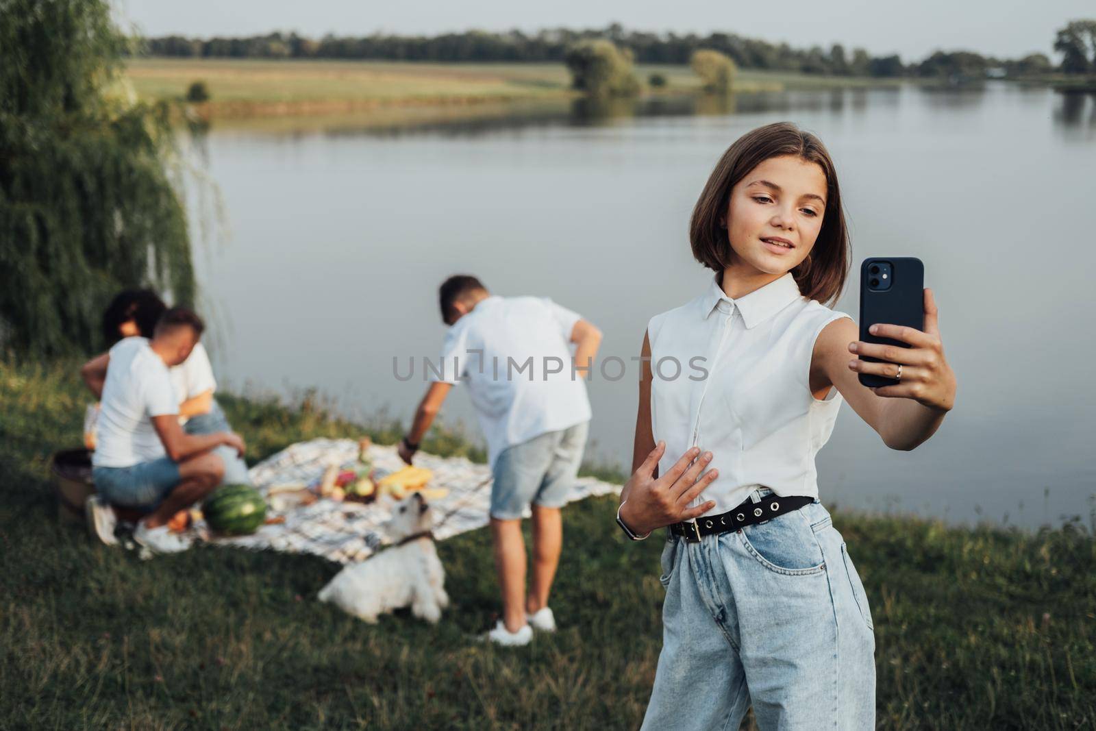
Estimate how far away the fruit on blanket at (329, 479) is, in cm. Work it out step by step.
Edges: (331, 464), (328, 497)
Actual span ~ 25.1 cm
Span in pixels = sqrt((331 - 328)**2 + (497 - 464)**2) = 33 px
Focal length ~ 960 px
Distance = focal length * actual span / span in pixels = 960 * 25.1 / 33 = 730.2 cm
